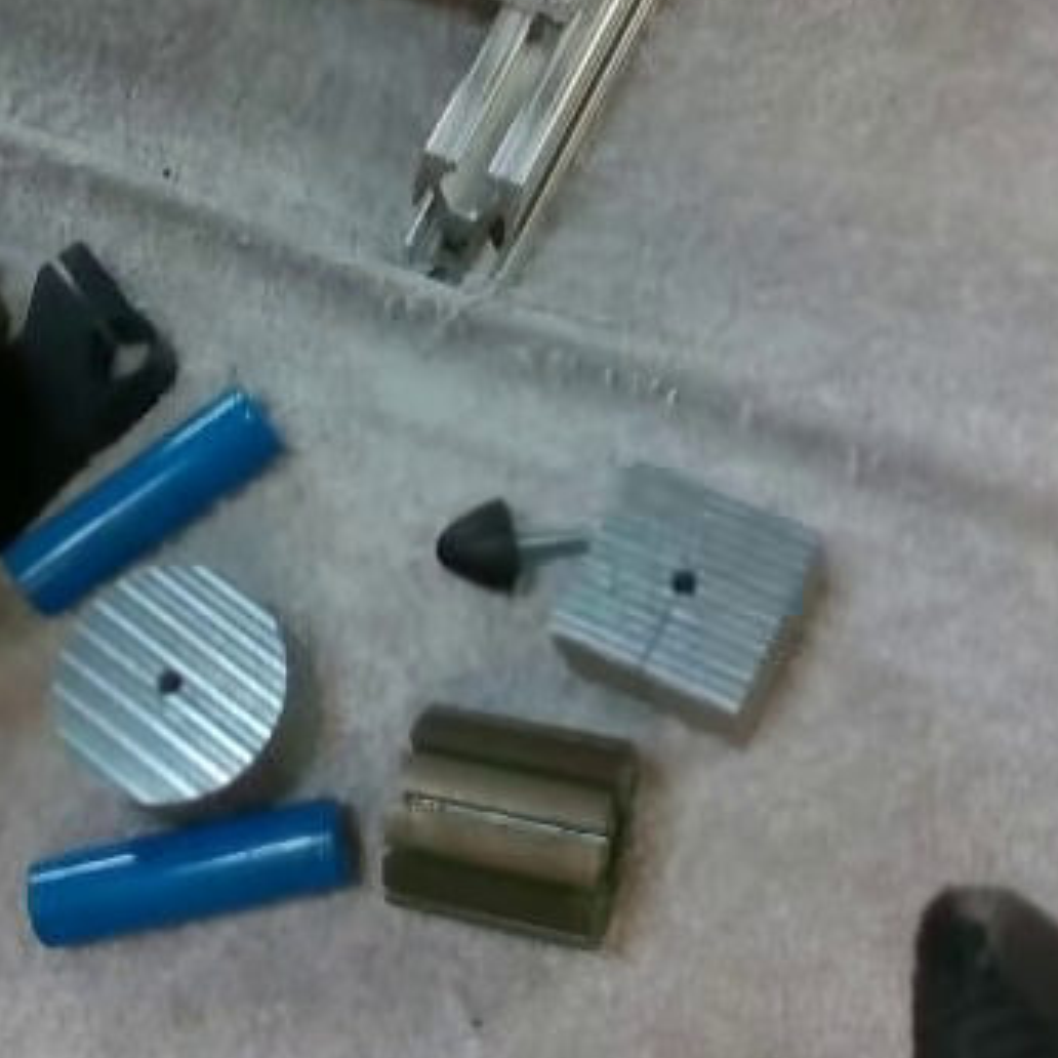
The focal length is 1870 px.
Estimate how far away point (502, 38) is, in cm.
40.7
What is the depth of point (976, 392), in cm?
38.2
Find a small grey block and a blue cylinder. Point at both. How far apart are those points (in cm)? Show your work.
Small grey block: at (690, 592), depth ~ 35.3 cm
Blue cylinder: at (87, 896), depth ~ 36.9 cm
Gap across the image ~ 13.1 cm
Depth gap = 36.9 - 35.3 = 1.6 cm
Total distance = sqrt(gap across the image**2 + depth gap**2) = sqrt(13.1**2 + 1.6**2) = 13.2 cm
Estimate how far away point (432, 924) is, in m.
0.37
